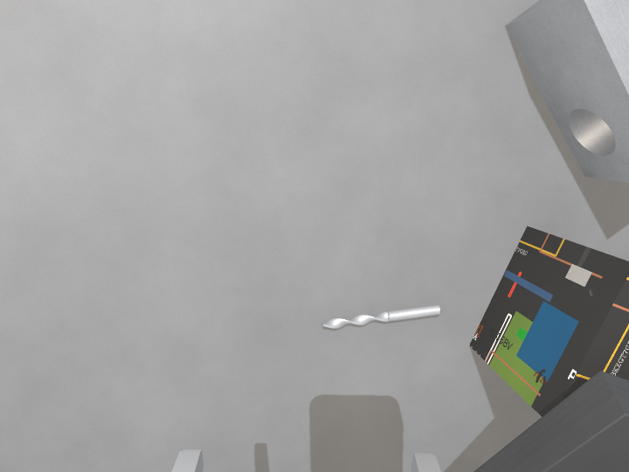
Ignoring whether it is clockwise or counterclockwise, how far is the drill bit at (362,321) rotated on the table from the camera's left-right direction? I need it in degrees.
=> 5
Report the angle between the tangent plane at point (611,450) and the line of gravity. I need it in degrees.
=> 66
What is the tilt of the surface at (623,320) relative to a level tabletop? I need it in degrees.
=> 0
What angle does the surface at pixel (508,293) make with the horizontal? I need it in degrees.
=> 90
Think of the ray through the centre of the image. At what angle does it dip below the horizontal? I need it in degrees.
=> 75
